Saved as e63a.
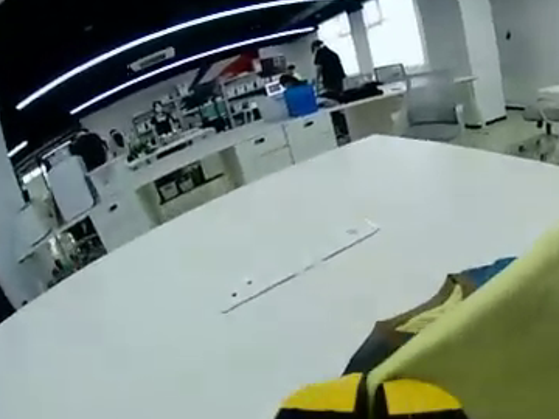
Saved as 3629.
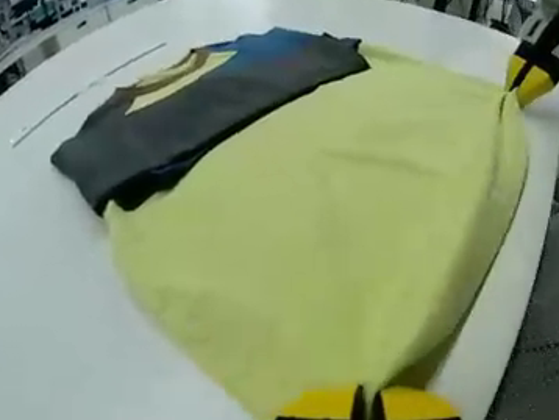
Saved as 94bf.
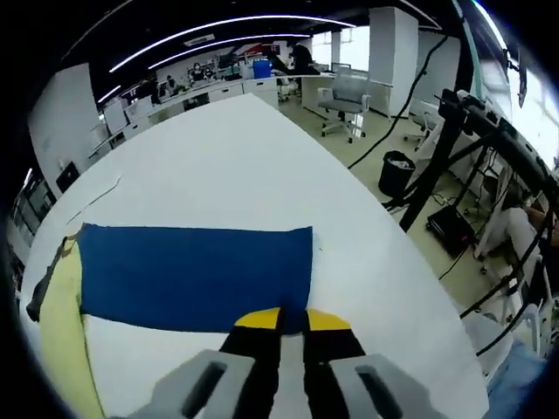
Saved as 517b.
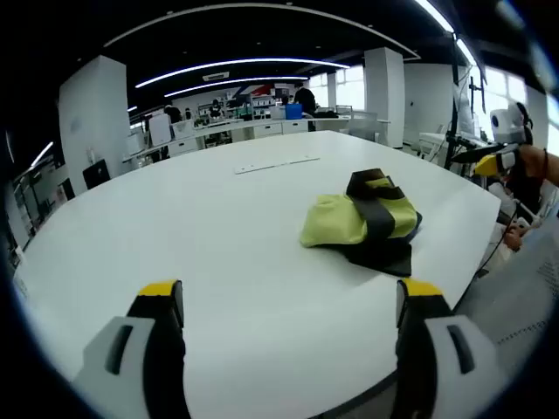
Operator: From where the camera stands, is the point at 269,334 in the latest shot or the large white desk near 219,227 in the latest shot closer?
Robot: the point at 269,334 in the latest shot
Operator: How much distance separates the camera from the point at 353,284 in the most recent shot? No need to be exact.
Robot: 19 centimeters
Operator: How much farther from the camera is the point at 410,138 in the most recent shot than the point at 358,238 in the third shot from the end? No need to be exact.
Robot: 371 centimeters
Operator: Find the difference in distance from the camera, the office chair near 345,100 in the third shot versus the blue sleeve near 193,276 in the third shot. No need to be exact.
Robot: 176 centimeters
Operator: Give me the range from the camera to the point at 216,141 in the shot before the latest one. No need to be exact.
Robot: 33 centimeters
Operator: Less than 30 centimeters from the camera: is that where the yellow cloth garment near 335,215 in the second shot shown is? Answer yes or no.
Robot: yes
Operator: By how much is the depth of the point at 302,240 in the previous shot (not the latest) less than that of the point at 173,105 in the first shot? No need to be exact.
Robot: 582 centimeters
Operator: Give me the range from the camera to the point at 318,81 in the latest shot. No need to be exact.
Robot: 557 centimeters
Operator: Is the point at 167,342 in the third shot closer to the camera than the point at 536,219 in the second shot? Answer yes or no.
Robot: yes
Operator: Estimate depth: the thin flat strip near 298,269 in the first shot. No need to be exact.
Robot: 51 centimeters
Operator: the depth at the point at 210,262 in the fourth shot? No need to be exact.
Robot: 24 centimeters
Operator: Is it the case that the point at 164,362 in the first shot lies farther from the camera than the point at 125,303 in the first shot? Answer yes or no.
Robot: no
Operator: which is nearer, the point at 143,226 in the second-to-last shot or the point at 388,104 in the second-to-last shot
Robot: the point at 143,226 in the second-to-last shot
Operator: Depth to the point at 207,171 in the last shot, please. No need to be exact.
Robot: 61 centimeters
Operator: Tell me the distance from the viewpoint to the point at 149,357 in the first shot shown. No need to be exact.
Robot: 42 centimeters
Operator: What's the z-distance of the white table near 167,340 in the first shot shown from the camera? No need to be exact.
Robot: 45 centimeters
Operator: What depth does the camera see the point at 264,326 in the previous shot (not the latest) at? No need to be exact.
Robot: 8 centimeters
